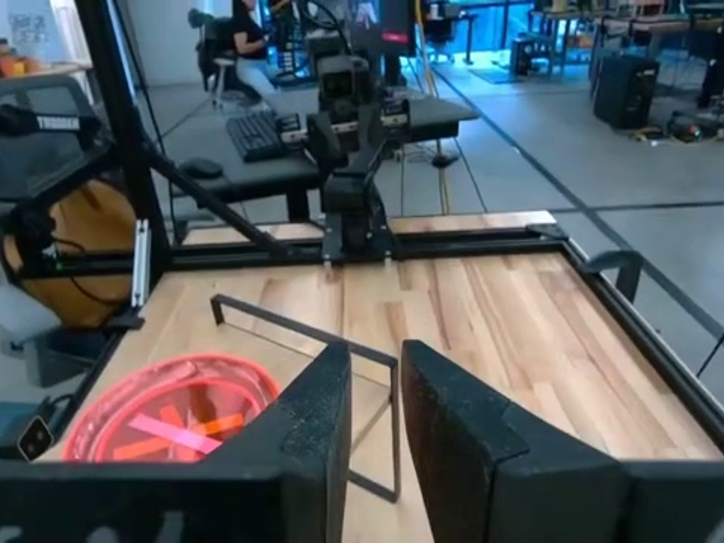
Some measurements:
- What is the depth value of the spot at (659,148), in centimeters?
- Looks like 411.9 centimetres.
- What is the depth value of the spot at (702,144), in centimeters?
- Looks like 418.2 centimetres.
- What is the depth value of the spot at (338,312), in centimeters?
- Looks like 75.9 centimetres.
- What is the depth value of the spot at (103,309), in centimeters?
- Looks like 106.9 centimetres.
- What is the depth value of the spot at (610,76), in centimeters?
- Looks like 457.3 centimetres.
